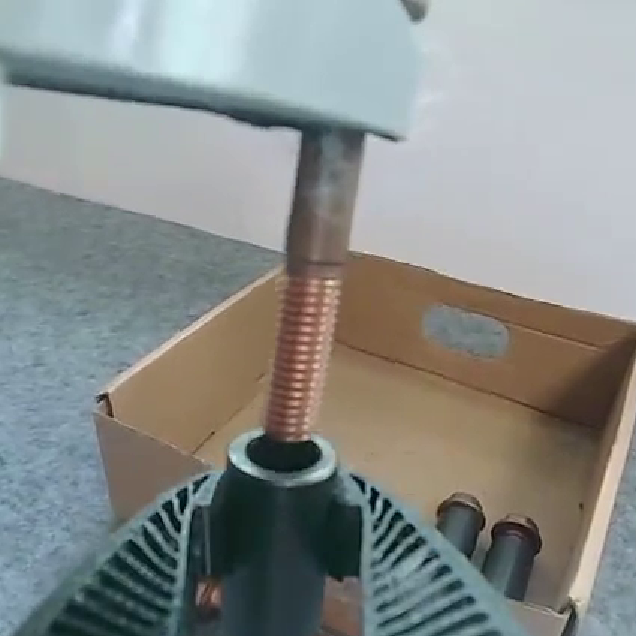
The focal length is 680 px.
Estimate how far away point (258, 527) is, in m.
0.114
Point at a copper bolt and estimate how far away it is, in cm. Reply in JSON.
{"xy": [332, 153], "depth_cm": 9.7}
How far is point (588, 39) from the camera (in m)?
0.364
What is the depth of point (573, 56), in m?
0.371
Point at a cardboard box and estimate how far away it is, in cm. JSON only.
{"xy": [524, 425], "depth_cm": 36.0}
